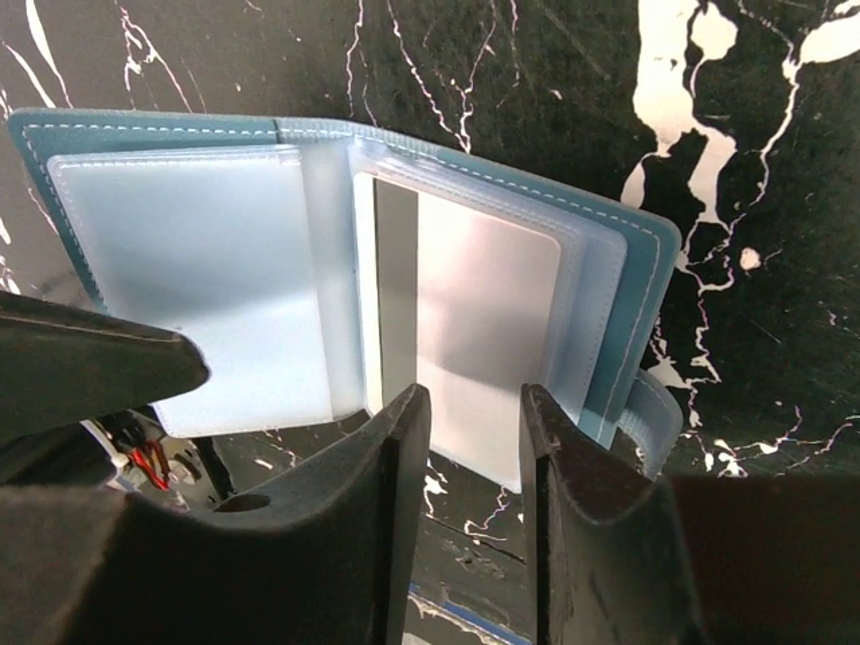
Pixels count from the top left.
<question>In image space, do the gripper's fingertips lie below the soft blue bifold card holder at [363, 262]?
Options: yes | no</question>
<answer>yes</answer>
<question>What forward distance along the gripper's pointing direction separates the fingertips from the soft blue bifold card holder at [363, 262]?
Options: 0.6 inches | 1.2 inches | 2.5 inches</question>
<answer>1.2 inches</answer>
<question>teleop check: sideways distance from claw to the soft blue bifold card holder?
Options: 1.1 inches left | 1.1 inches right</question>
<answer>1.1 inches left</answer>
